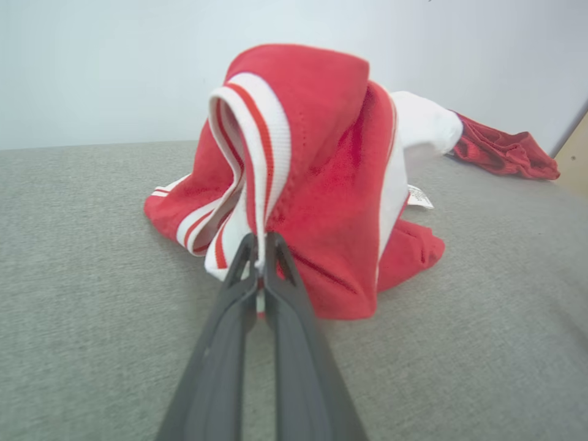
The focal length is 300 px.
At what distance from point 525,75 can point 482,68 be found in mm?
198

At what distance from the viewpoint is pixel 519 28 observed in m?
0.764

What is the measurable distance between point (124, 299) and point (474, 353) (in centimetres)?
20.4

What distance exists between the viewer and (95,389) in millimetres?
112

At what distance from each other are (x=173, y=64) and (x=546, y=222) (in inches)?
20.67

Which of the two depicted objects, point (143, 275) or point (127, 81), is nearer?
point (143, 275)

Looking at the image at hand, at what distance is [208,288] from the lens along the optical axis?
6.56 inches

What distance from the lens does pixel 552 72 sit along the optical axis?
0.927 metres

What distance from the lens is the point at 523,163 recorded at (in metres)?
0.423

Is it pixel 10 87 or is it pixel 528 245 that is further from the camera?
pixel 10 87

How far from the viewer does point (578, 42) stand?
0.899 m

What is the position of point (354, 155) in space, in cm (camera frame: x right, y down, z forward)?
(2.5, -2.7, 12.7)

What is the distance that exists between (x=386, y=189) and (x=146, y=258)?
0.142 meters

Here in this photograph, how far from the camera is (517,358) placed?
0.607ft

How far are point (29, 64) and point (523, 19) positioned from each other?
102.7 centimetres

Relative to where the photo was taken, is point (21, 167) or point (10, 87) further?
point (10, 87)

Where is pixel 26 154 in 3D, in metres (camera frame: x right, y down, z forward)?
(-0.268, -0.068, 0.260)

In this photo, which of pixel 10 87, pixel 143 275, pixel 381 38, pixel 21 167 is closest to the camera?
pixel 143 275

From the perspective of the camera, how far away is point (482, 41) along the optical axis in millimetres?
730

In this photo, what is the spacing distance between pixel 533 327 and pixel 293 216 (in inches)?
7.87

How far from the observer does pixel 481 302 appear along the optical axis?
0.214m

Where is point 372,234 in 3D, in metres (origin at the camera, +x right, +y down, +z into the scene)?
(0.031, 0.006, 0.121)

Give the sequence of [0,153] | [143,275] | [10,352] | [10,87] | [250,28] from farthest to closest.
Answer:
[250,28]
[10,87]
[0,153]
[143,275]
[10,352]
